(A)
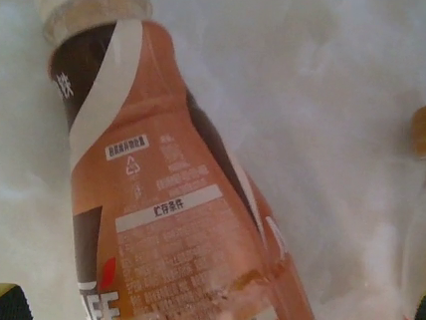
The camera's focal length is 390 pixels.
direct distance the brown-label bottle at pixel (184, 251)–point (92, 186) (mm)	28
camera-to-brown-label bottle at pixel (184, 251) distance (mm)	87
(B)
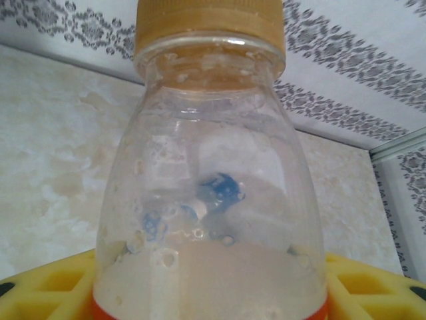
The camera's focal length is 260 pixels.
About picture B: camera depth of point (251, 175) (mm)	62
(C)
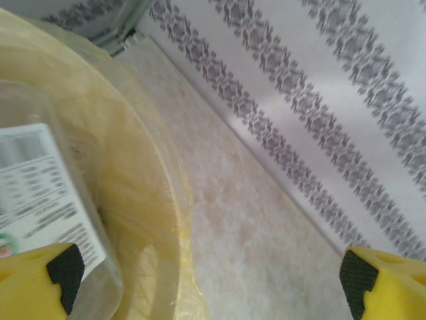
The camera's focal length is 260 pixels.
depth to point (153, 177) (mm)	190
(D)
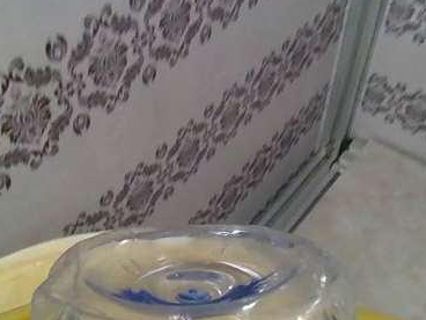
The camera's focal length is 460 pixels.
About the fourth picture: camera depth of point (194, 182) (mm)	439
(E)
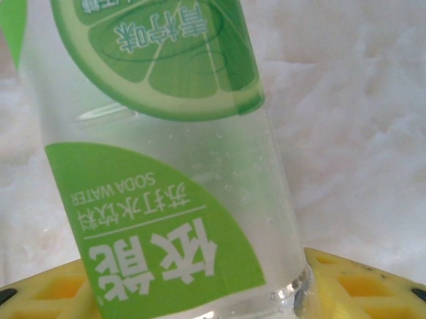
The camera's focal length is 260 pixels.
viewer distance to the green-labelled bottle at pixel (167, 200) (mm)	58
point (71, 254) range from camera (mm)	121
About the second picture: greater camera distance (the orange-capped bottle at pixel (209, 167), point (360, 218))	point (360, 218)
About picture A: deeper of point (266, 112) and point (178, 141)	point (266, 112)
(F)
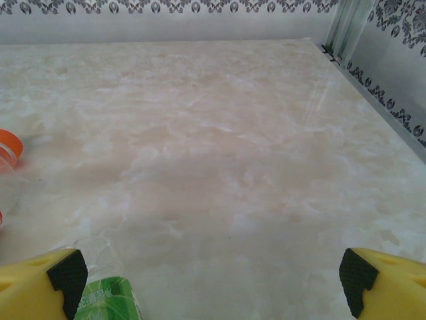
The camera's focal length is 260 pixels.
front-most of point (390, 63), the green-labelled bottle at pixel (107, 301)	green-labelled bottle at pixel (107, 301)
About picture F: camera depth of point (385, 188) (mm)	223
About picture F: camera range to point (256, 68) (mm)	357
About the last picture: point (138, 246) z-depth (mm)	179
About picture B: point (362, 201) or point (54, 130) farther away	point (362, 201)
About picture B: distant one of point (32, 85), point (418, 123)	point (418, 123)
